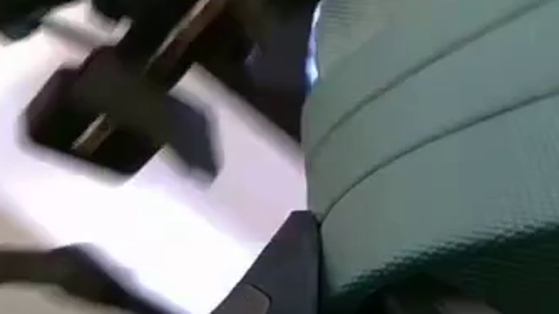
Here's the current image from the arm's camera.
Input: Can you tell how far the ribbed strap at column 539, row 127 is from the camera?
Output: Roughly 7.5 centimeters.
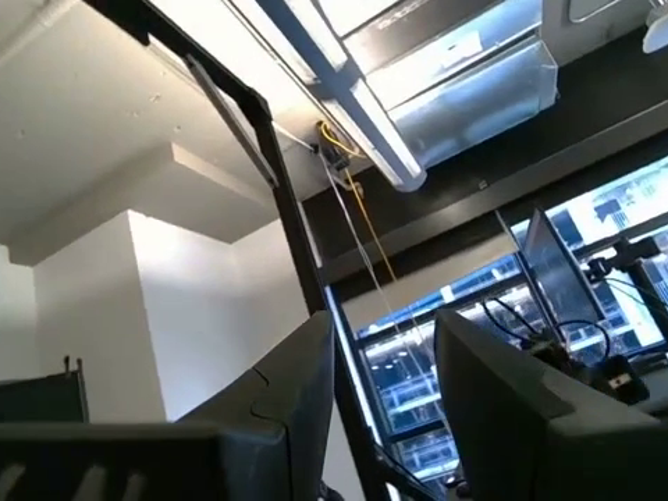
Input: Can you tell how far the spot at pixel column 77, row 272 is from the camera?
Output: Roughly 317.3 centimeters.
